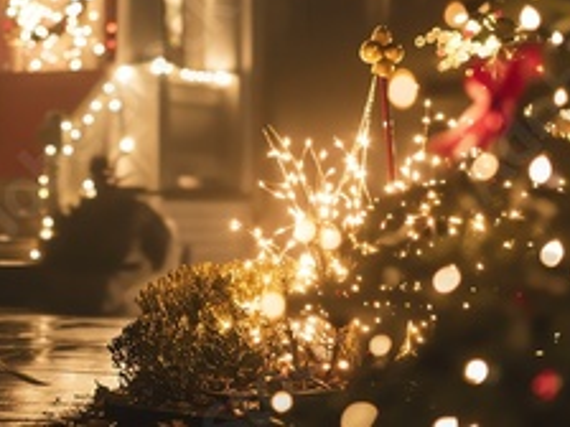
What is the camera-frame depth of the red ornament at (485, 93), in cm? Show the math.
Opposite edges: (522, 43), (452, 158)
Actual size across the line of sight ~ 30.3 cm
Size in the image = sqrt((522 - 452)**2 + (158 - 43)**2) = 135 px
Focal length ~ 2330 px
Distance = focal length * actual size / size in the image = 2330 * 30.3 / 135 = 523.0 cm
